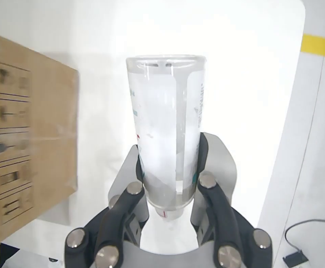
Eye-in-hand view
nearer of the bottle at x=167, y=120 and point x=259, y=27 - the bottle at x=167, y=120
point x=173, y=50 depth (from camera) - 11.1 inches
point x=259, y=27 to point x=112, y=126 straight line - 12.2 inches
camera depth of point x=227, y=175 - 3.4 inches
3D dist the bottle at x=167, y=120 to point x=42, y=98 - 9.3 inches
